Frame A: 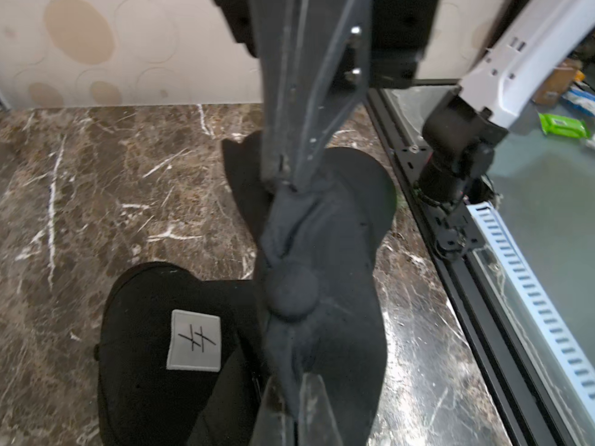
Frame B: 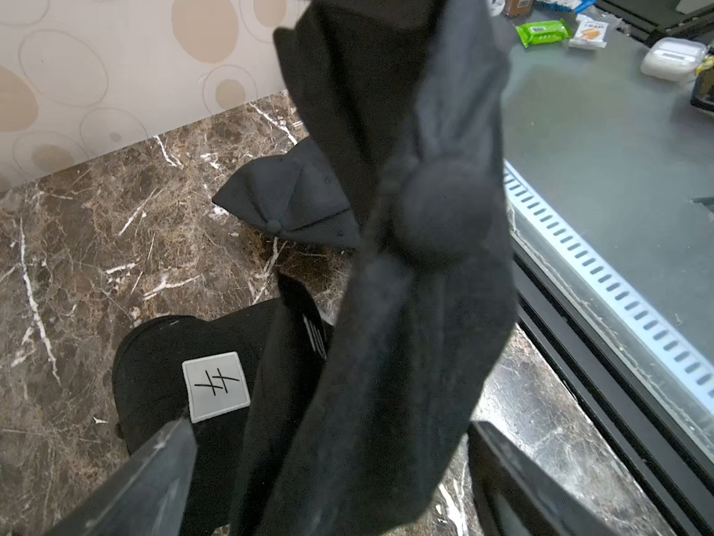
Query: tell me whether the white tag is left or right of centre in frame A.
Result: left
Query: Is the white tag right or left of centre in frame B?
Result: left
